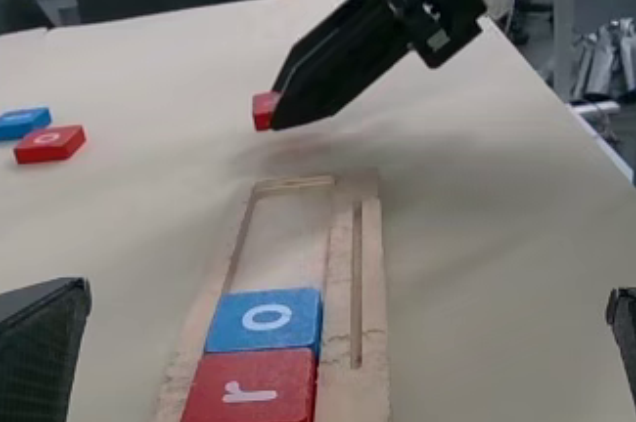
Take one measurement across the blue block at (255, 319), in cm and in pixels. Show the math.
Physical size: about 3.1 cm
Edge pixels: (214, 319), (320, 321)
Apparent size = sqrt((320 - 214)^2 + (321 - 319)^2) = 106 px
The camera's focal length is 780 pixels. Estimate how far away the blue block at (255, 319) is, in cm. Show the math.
Distance = focal length * physical size / apparent size = 780 * 3.1 / 106 = 22.8 cm
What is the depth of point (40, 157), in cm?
41.3
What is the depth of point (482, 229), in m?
0.277
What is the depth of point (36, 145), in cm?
40.9
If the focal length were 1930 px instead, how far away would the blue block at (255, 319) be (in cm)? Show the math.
Distance = focal length * physical size / apparent size = 1930 * 3.1 / 106 = 56.4 cm
